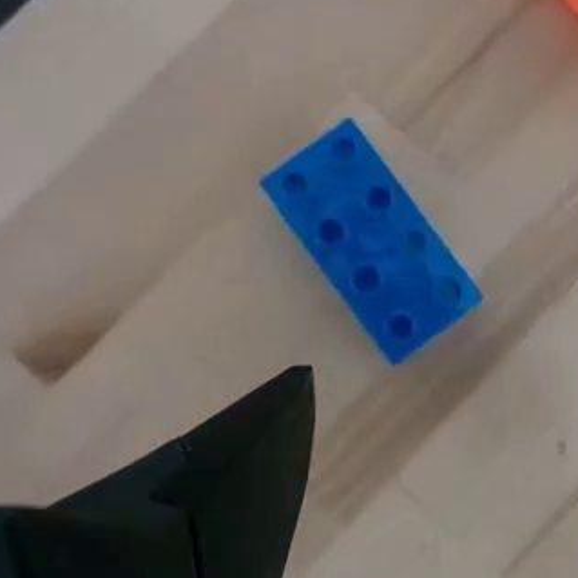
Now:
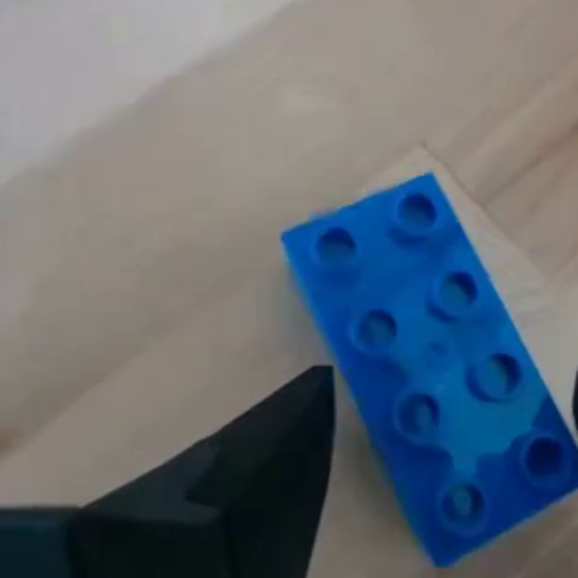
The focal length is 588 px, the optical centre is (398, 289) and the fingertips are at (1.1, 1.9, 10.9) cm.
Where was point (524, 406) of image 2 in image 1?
[432, 261]
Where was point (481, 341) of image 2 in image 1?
[400, 227]
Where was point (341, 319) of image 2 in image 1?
[307, 230]
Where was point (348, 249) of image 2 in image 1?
[302, 186]
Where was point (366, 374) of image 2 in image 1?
[330, 260]
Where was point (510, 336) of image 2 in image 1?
[419, 221]
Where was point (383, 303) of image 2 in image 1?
[330, 215]
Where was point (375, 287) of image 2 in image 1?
[324, 205]
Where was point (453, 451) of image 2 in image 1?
[390, 296]
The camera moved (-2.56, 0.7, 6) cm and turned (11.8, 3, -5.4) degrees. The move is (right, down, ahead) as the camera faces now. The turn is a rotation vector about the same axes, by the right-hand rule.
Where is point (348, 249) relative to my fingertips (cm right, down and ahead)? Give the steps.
Same point in image 1: (302, 186)
Lens distortion: small
With the camera's turn undone = (302, 186) rotated by (-11.8, -3, 5.4) degrees = (276, 298)
Parallax in x = 276 - 348 = -72 px
Pixels from centre = 276 - 398 = -122 px
Depth = (focal length * move right - pixels from centre * move ahead) / parallax = (588 * (-2.56) - (-122) * 6) / (-72) = (-1505.28 - (-732)) / (-72) = -773.28 / (-72) = 10.7 cm
Right of the camera = (x - centre x) * depth / focal length = (348 - 398) * 10.7 / 588 = -0.9 cm
Down from the camera = (y - centre y) * depth / focal length = (249 - 289) * 10.7 / 588 = -0.7 cm
Offset = (right, down, depth) - fingertips = (-0.9, -0.7, 10.7) - (1.1, 1.9, 10.9) = (-2.0, -2.6, -0.2) cm
Between the fingers? no
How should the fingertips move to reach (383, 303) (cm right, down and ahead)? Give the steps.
Same point in image 1: (330, 215)
Lens distortion: small
With the camera's turn undone = (330, 215) rotated by (-11.8, -3, 5.4) degrees = (301, 329)
Parallax in x = 301 - 383 = -82 px
Pixels from centre = 301 - 398 = -97 px
Depth = (focal length * move right - pixels from centre * move ahead) / parallax = (588 * (-2.56) - (-97) * 6) / (-82) = (-1505.28 - (-582)) / (-82) = -923.28 / (-82) = 11.3 cm
Right of the camera = (x - centre x) * depth / focal length = (383 - 398) * 11.3 / 588 = -0.3 cm
Down from the camera = (y - centre y) * depth / focal length = (303 - 289) * 11.3 / 588 = 0.3 cm
Offset = (right, down, depth) - fingertips = (-0.3, 0.3, 11.3) - (1.1, 1.9, 10.9) = (-1.4, -1.6, 0.4) cm
Between the fingers? maybe
